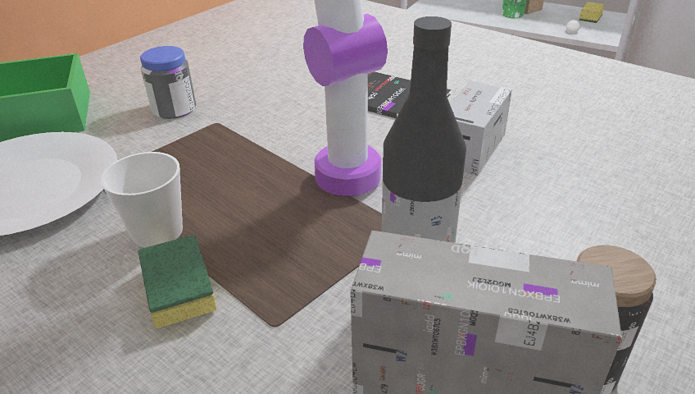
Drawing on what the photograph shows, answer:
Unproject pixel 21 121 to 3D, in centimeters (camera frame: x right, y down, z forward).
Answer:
(-50.6, -11.8, 90.6)

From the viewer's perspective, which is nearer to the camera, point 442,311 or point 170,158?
point 442,311

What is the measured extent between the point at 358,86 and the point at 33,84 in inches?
25.22

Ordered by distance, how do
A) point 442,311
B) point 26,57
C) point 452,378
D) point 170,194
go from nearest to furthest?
point 442,311
point 452,378
point 170,194
point 26,57

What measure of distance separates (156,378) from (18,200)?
0.38 meters

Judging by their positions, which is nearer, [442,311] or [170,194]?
[442,311]

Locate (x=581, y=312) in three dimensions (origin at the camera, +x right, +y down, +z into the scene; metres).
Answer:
(0.135, 0.067, 0.337)

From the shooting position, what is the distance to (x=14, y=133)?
914mm

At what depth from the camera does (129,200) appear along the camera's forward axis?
0.65 meters

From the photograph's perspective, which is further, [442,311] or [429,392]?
[429,392]

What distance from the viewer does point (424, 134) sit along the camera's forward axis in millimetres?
498

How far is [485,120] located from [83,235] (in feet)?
1.78

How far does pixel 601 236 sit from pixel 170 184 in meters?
0.52

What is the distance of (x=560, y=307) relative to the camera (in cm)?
34.0

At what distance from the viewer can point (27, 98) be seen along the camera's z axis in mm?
889

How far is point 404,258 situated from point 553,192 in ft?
1.56

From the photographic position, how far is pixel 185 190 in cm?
80.3

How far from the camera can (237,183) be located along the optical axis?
2.667ft

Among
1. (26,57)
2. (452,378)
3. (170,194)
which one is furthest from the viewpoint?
(26,57)

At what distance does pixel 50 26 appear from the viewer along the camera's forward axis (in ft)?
3.67

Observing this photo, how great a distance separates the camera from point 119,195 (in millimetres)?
646

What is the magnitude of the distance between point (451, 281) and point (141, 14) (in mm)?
1128

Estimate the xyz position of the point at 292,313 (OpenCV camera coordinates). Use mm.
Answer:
(-58, 124, 619)
